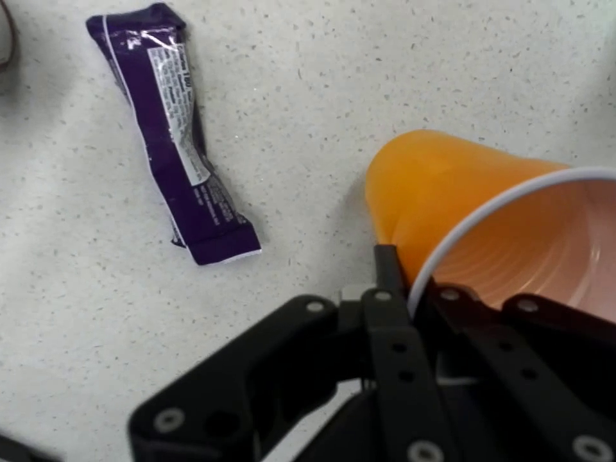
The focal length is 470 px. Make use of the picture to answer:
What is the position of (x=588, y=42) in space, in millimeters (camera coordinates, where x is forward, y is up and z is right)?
(273, 111, 165)

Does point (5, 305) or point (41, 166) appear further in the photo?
point (5, 305)

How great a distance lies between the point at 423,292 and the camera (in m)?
0.14

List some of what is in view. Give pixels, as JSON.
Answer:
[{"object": "orange cup", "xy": [452, 187]}]

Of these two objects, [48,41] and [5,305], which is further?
[5,305]

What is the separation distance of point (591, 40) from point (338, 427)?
288 millimetres

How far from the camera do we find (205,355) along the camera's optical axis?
0.35 metres

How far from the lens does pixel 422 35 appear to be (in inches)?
10.22

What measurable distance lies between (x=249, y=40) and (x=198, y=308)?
0.591 feet

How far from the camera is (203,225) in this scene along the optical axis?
0.862 ft

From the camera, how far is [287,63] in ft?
0.85

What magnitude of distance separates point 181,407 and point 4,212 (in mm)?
251

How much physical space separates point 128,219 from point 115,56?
0.330ft

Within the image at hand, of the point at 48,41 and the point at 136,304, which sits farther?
the point at 136,304

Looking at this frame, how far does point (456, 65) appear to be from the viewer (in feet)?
0.89

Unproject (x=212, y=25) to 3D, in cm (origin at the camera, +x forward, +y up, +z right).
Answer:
(24.4, 10.8, -5.0)

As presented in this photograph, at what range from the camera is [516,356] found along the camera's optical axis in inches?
3.68

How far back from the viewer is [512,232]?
0.20 metres
